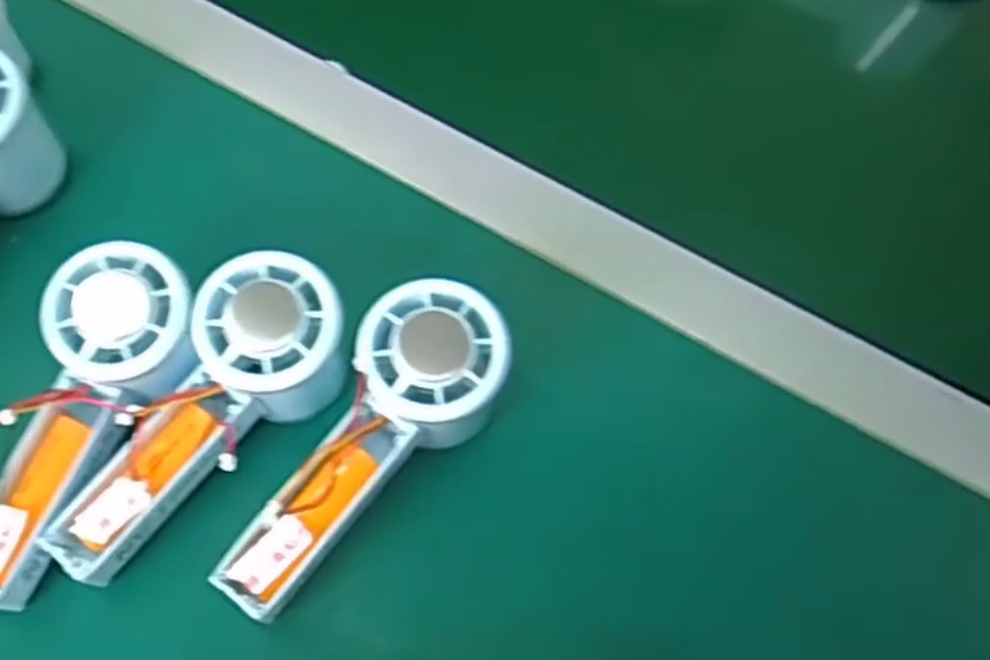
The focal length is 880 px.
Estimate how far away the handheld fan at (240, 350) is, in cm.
36.5
